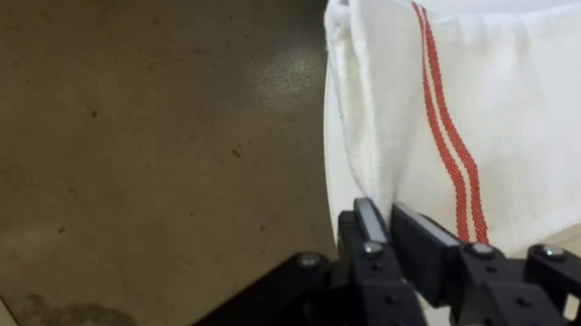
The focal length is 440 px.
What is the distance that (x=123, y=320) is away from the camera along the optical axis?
118.7 cm

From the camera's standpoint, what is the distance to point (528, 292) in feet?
0.335

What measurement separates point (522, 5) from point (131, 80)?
99.0cm

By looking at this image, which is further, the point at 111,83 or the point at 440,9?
the point at 111,83

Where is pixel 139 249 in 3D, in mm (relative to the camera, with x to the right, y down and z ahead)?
(-394, 227, 1159)

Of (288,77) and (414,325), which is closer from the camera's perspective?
(414,325)

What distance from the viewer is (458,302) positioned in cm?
10.4

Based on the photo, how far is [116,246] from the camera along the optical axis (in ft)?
3.840

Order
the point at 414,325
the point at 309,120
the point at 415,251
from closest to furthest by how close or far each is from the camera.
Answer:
the point at 414,325
the point at 415,251
the point at 309,120

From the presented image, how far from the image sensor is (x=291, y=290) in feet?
0.353

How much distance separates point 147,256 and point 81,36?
1.908ft

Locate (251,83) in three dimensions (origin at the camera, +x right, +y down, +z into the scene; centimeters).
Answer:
(-9.3, -18.9, 106.4)

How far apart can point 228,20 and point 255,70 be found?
0.438 feet

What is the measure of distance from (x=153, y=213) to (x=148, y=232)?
5.3cm

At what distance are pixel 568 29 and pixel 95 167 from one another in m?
1.114

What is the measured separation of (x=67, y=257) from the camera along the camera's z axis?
119.9 centimetres

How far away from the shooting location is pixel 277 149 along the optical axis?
41.88 inches

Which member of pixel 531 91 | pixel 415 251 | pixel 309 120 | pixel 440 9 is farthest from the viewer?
pixel 309 120

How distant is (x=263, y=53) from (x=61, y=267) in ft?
2.594

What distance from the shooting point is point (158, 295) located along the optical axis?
1.161m

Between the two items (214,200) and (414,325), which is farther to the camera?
(214,200)

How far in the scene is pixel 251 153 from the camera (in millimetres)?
1077

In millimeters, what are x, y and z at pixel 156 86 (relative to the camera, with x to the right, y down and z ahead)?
(-330, -189, 1111)
